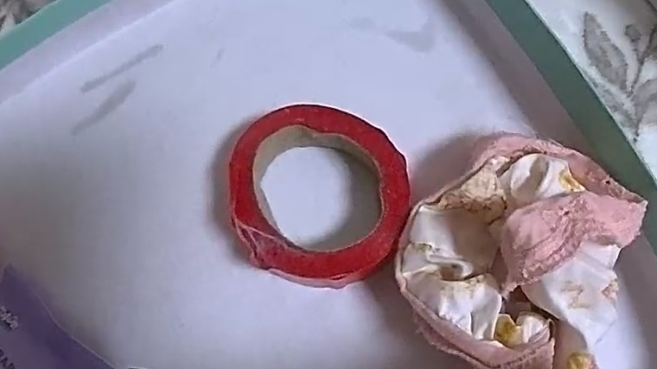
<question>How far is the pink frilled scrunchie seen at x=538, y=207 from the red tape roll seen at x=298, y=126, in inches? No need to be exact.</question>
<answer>Best guess: 3 inches.</answer>
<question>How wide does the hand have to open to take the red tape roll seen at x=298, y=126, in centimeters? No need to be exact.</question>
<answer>About 6 centimeters, judging by the image.</answer>
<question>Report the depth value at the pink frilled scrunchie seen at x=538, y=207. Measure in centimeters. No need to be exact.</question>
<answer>It's 13 centimeters away.</answer>
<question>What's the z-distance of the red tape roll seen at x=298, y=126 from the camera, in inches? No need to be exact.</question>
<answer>Roughly 6 inches from the viewpoint.</answer>
